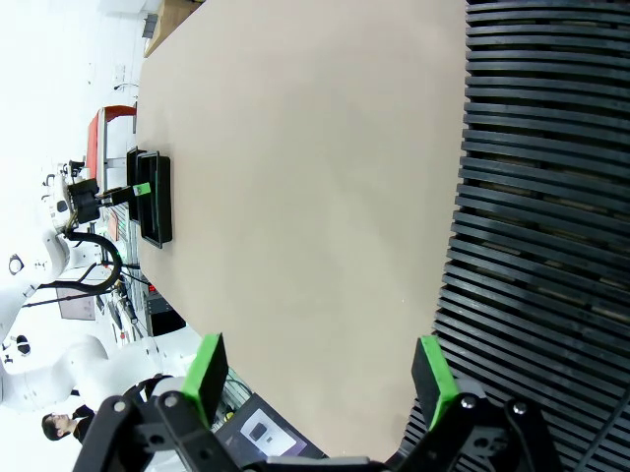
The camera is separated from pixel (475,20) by 16.1 cm.
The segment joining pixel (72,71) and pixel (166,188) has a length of 306.3 cm.
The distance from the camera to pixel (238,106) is 41.4 cm.
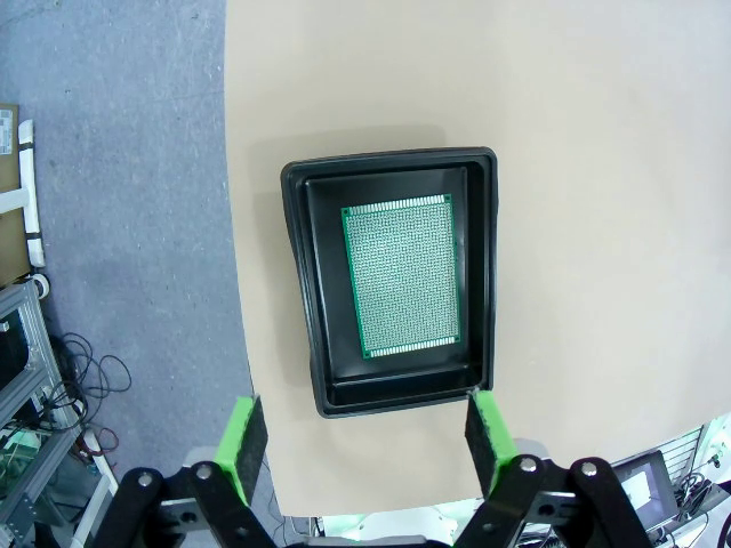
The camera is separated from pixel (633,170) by 29.6 cm.
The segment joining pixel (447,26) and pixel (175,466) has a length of 168.8 cm.
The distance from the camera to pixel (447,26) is 25.0 cm.
